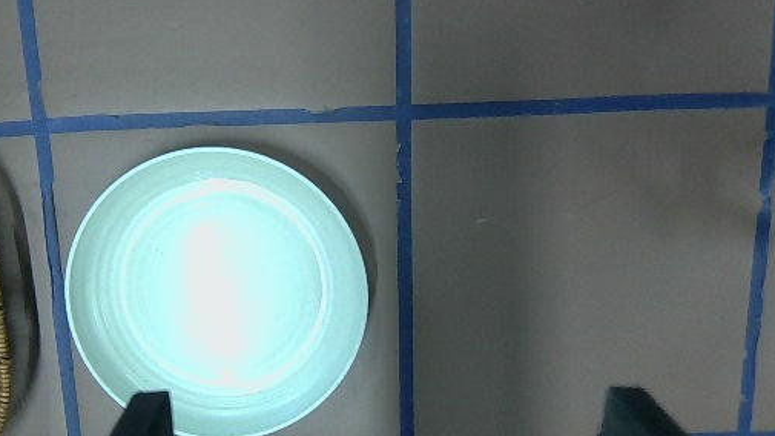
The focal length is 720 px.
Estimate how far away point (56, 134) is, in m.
0.47
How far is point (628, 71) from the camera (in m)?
0.46
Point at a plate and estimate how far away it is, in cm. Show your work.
Position in the image: (215, 292)
Endpoints: (82, 218), (351, 366)
Span in pixels = √((351 - 82)² + (366 - 218)²) = 307 px
Actual span ≈ 19.9 cm
Distance from the camera = focal length · actual span / span in pixels = 720 · 19.9 / 307 = 46.7 cm
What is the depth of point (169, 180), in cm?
46.1
